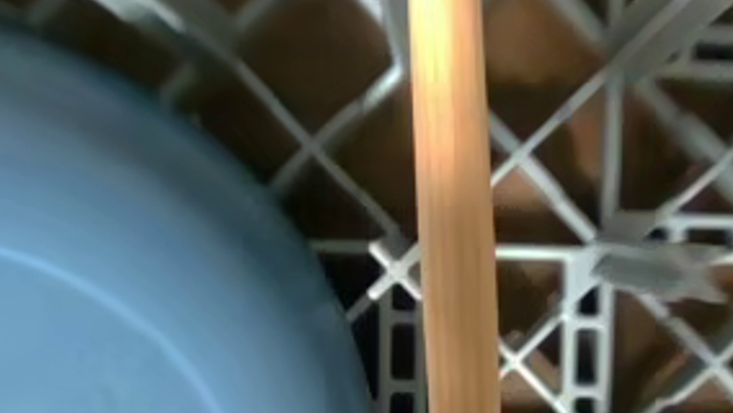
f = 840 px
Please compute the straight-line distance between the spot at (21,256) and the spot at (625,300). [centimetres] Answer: That's roughly 15.1 cm.
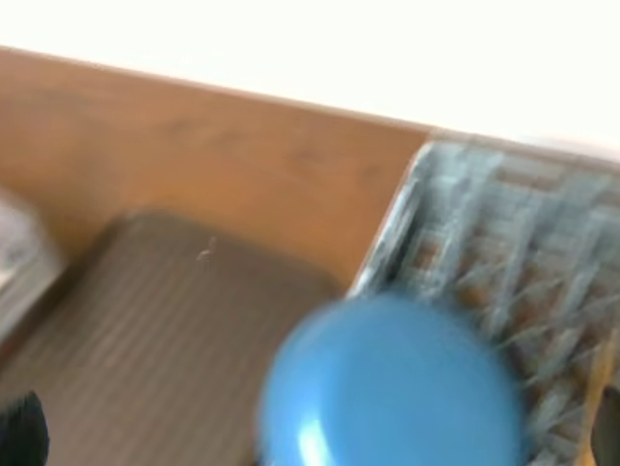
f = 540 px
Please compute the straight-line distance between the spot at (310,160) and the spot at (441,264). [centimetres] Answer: That's roughly 22.7 cm.
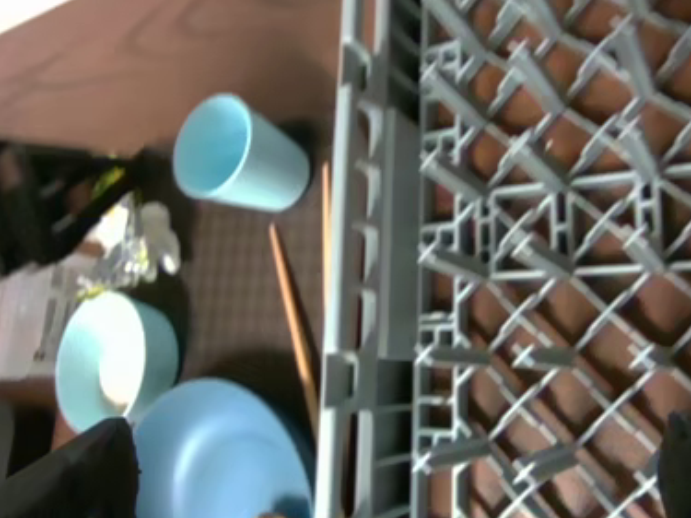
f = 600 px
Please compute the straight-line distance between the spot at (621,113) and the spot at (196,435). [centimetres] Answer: That's roughly 38.9 cm.
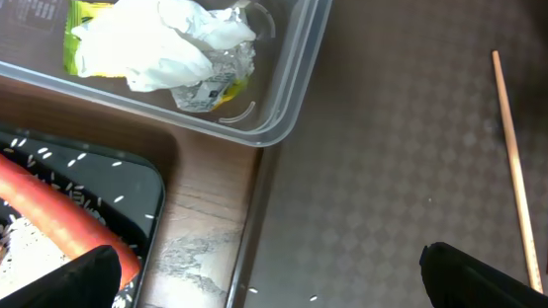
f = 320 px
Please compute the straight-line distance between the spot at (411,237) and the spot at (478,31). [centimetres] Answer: That's roughly 19.2 cm.
